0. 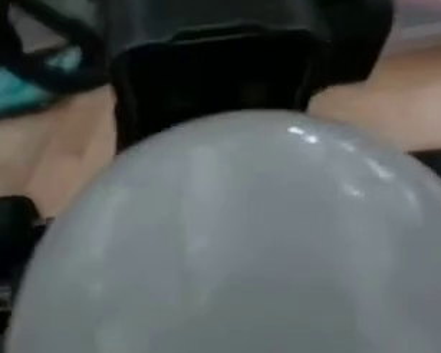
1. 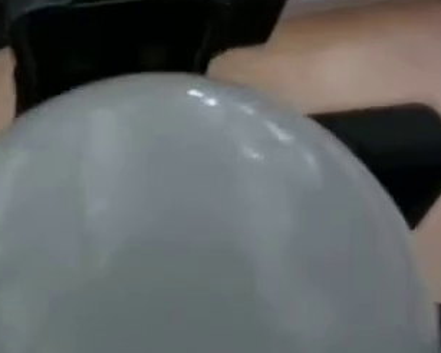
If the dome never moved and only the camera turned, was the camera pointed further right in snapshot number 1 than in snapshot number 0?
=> yes
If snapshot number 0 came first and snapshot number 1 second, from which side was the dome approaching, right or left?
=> right
